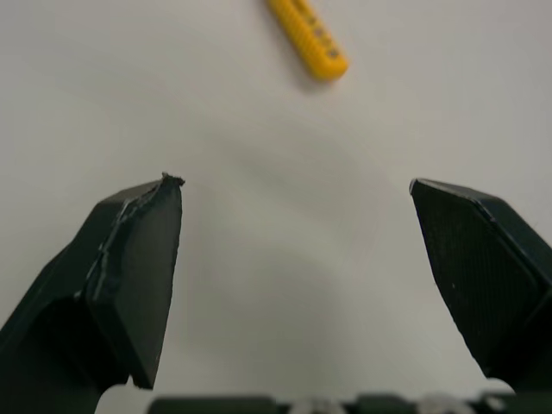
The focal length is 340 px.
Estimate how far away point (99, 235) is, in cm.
6.1
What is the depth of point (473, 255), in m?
0.070
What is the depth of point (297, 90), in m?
0.163
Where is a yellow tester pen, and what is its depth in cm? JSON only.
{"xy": [324, 59], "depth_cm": 16.2}
